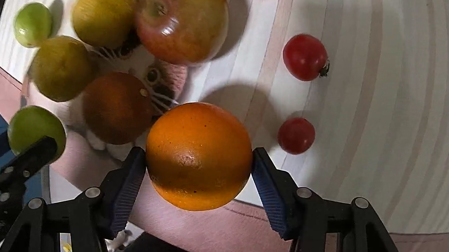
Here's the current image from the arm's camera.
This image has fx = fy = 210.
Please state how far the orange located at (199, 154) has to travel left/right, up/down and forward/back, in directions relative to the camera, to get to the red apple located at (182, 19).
left: 0.9 centimeters, up: 6.7 centimeters, forward: 1.3 centimeters

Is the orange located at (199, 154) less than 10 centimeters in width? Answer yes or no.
yes

